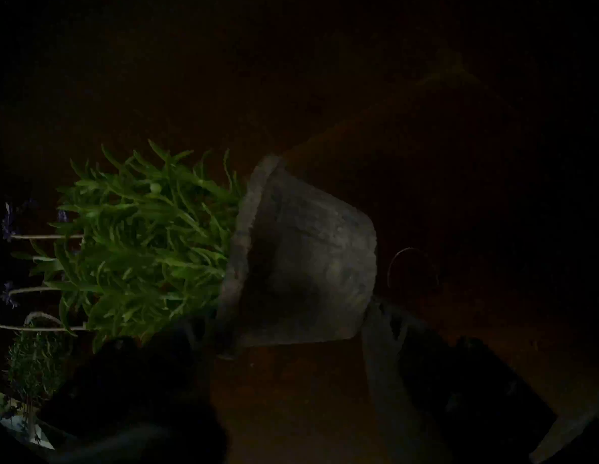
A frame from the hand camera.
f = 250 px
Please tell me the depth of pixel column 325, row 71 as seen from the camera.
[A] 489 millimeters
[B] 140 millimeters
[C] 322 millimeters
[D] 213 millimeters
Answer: D
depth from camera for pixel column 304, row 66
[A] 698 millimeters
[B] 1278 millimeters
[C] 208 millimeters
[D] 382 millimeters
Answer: C
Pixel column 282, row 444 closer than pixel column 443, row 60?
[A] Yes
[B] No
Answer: A
